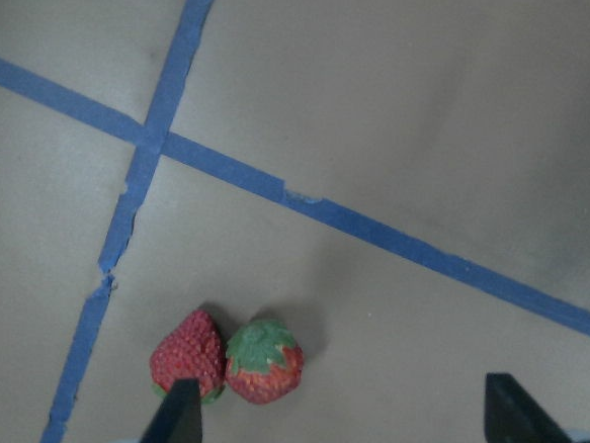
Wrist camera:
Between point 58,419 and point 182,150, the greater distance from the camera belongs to point 58,419.
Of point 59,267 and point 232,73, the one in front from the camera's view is point 232,73.
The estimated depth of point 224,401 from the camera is 22 cm.
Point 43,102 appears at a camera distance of 18 cm.
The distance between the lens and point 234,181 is 19 cm.
